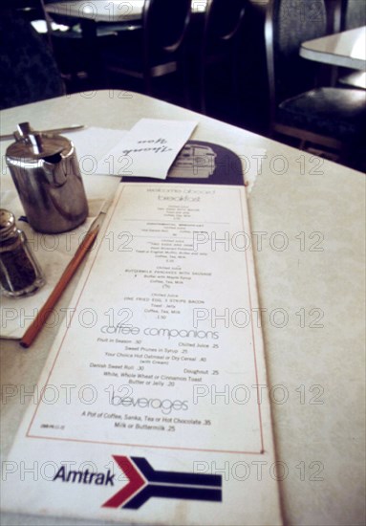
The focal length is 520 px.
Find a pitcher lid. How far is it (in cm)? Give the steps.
Pixel: (36, 144)
Edges: (10, 144), (72, 145)
Span in the image = sqrt((72 - 10)^2 + (145 - 144)^2) = 62 px
Real span: about 5.7 cm
Depth = focal length * real span / span in the image = 520 * 5.7 / 62 = 47.8 cm
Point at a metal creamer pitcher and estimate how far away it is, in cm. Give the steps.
Pixel: (47, 180)
Edges: (24, 122), (67, 230)
Span in the image = sqrt((67 - 24)^2 + (230 - 122)^2) = 116 px
Real span: about 10.8 cm
Depth = focal length * real span / span in the image = 520 * 10.8 / 116 = 48.4 cm
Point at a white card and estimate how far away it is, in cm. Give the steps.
Pixel: (147, 149)
Edges: (98, 173), (196, 123)
Span in the image = sqrt((196 - 98)^2 + (173 - 123)^2) = 110 px
Real span: about 13.8 cm
Depth = focal length * real span / span in the image = 520 * 13.8 / 110 = 65.2 cm
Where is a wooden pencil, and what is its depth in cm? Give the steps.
Pixel: (58, 289)
Edges: (23, 346), (97, 225)
Span in the image = sqrt((97 - 23)^2 + (346 - 225)^2) = 142 px
Real span: about 12.2 cm
Depth = focal length * real span / span in the image = 520 * 12.2 / 142 = 44.7 cm
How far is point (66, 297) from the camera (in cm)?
44.7
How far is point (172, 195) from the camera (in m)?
0.57
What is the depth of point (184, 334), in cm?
41.1
